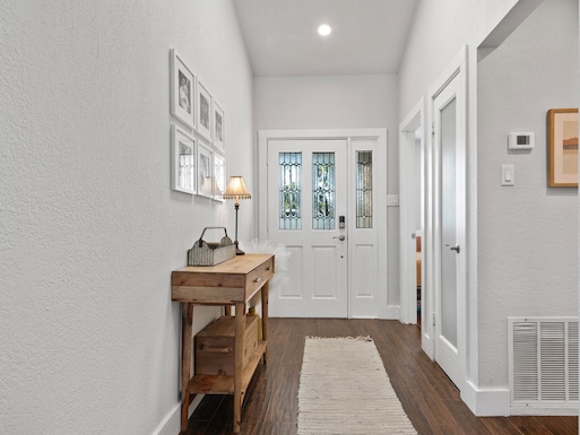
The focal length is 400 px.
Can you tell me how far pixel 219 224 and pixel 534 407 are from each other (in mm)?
2260

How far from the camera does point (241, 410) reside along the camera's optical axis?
2.21 meters

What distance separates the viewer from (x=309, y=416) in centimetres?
215

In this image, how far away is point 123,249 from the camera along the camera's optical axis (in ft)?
4.93

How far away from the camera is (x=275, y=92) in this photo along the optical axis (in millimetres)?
4628

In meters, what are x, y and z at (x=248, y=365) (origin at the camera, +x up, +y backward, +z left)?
(-0.86, -2.31, 0.24)

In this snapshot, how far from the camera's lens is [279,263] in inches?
121

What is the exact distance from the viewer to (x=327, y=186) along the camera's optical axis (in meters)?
4.57

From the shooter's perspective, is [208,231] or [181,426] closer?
[181,426]

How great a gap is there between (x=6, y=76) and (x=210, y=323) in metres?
1.94

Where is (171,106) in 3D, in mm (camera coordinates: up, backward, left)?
(541, -1974, 578)

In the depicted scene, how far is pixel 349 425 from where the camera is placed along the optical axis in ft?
6.70

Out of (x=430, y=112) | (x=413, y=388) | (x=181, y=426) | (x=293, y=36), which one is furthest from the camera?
(x=293, y=36)

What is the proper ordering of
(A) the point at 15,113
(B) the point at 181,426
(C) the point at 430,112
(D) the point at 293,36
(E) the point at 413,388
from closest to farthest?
1. (A) the point at 15,113
2. (B) the point at 181,426
3. (E) the point at 413,388
4. (C) the point at 430,112
5. (D) the point at 293,36

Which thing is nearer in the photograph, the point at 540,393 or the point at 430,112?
the point at 540,393

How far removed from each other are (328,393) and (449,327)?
0.98m

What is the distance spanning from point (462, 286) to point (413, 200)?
1.99m

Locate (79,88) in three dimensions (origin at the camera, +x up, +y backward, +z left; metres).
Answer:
(0.38, -1.21, 0.63)

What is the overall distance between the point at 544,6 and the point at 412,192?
2228 millimetres

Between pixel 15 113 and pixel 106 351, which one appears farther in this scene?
pixel 106 351

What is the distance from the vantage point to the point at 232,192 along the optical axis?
9.49 ft

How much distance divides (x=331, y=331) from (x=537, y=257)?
220cm

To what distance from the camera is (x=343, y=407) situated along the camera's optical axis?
2.25 meters
